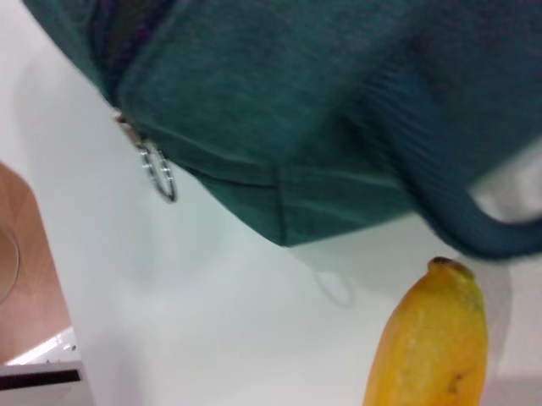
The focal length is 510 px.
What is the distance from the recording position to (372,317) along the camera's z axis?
0.27 meters

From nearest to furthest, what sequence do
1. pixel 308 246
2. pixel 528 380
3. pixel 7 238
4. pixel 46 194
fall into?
pixel 528 380 → pixel 308 246 → pixel 46 194 → pixel 7 238

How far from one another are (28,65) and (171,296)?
8.55 inches

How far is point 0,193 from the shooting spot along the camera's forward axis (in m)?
1.26

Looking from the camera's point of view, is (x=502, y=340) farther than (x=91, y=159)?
No

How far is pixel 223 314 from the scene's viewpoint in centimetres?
29.7

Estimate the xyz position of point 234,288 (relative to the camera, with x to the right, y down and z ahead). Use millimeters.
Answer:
(-25, 49, 299)

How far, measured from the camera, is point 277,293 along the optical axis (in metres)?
0.29

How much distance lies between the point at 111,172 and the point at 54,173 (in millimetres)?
45

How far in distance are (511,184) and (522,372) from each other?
0.09 m

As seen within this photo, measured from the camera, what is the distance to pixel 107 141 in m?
0.35

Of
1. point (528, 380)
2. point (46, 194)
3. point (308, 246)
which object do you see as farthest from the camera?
point (46, 194)

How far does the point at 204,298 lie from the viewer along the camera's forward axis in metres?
0.30

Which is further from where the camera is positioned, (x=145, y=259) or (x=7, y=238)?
(x=7, y=238)

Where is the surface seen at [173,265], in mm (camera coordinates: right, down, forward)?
(-63, 37, 315)

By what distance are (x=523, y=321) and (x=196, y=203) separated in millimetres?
188

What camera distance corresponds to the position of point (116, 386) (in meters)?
0.31

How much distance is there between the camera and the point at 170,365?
300mm

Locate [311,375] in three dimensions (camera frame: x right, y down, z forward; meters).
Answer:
(0.018, 0.090, 0.272)

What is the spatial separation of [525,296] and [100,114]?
283 mm

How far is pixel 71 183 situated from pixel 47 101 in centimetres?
7.0

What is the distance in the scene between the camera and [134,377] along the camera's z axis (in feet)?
1.01

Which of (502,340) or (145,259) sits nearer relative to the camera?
(502,340)
